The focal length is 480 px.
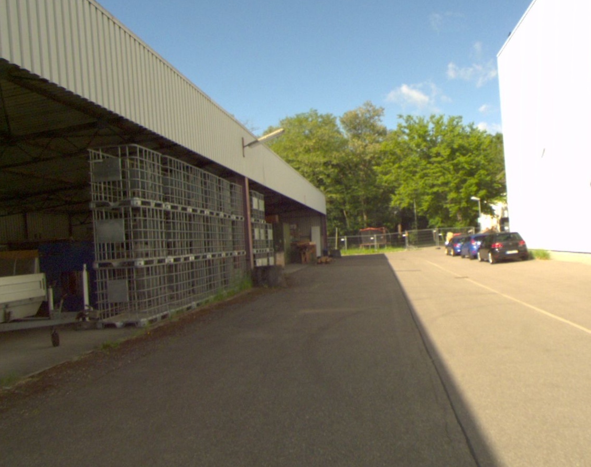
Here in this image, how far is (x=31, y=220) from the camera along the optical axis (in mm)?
27586

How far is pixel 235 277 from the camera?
54.6ft

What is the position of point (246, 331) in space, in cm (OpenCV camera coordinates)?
(-87, 189, 927)

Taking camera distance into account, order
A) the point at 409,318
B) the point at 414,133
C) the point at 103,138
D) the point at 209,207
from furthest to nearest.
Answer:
the point at 414,133 > the point at 103,138 > the point at 209,207 > the point at 409,318

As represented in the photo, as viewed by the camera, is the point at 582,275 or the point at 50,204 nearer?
the point at 582,275

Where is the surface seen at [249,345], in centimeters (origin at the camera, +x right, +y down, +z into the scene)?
(-70, 188, 809)

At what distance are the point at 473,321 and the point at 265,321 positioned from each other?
14.1 feet

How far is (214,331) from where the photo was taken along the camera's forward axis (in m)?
9.47

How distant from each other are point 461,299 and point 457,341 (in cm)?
495

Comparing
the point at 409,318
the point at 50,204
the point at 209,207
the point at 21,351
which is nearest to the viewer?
the point at 21,351

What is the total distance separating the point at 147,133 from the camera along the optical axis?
9830 millimetres

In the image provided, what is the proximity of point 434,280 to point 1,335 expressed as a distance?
1356 cm

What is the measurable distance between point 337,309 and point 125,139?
9.06 m

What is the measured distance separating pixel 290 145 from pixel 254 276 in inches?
1457

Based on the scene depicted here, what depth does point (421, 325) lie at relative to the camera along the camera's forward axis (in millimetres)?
8782

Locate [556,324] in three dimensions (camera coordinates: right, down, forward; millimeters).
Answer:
(4834, 1655, 8312)

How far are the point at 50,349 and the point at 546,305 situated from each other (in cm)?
980

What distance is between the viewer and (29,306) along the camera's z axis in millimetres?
8581

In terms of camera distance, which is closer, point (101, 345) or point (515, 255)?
point (101, 345)

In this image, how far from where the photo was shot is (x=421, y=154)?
52863 millimetres

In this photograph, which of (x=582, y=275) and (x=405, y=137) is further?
(x=405, y=137)

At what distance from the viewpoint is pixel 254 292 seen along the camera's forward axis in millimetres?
16000

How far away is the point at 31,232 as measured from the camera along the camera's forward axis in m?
27.5
